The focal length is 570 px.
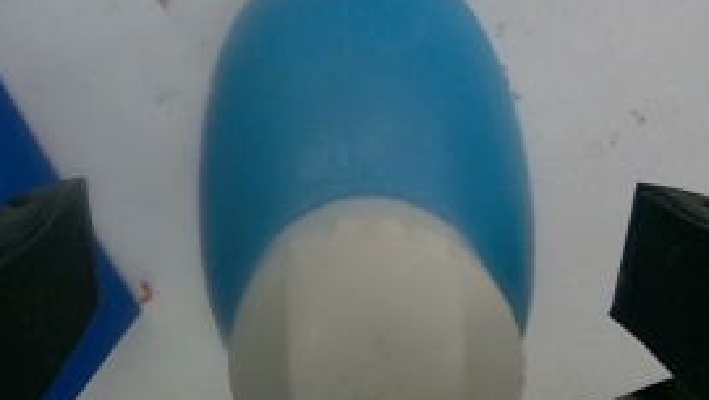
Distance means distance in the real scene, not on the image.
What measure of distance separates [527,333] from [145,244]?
182mm

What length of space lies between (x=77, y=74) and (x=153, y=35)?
0.04m

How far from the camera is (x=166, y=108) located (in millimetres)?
240

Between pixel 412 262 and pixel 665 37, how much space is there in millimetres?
224

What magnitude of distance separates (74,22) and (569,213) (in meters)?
0.23

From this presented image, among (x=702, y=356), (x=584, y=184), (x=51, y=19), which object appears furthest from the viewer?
(x=584, y=184)

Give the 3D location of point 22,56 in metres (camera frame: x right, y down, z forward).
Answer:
(-0.146, -0.063, 0.232)

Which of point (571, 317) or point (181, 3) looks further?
point (571, 317)

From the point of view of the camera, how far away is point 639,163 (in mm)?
253

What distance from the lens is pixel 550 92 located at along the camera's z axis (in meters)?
0.24

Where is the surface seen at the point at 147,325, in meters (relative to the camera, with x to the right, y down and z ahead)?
(-0.101, 0.061, 0.272)

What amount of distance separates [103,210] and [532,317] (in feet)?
0.67

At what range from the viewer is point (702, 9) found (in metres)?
0.23

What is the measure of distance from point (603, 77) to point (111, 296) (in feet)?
0.76

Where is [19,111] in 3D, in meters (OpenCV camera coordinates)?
(-0.150, -0.040, 0.238)

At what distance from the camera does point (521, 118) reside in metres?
0.25

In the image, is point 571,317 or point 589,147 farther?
point 571,317

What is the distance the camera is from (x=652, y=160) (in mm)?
253

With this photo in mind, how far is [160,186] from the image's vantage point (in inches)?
9.89

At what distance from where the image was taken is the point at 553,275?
10.55 inches

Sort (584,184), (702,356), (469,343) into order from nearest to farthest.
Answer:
1. (469,343)
2. (702,356)
3. (584,184)

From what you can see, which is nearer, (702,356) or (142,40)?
(702,356)

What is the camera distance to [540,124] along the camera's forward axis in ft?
0.81
